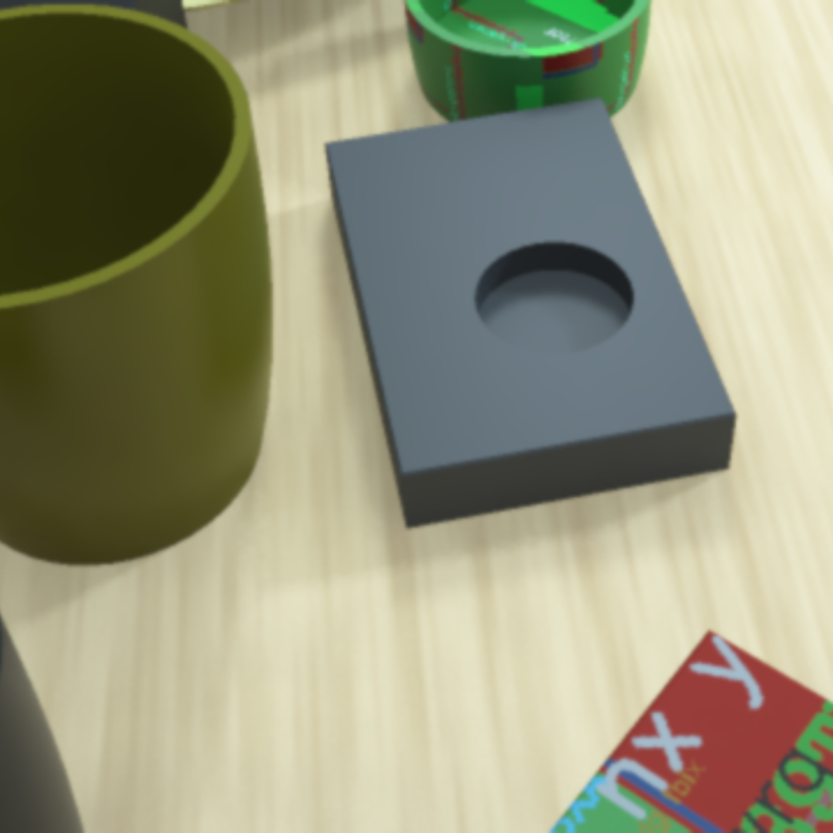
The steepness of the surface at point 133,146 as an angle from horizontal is 86°.
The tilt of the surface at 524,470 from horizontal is 90°.
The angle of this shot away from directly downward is 41°.
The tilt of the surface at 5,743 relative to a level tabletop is 90°.
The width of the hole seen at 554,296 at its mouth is 0.034 m.
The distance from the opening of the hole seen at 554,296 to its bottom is 0.009 m.
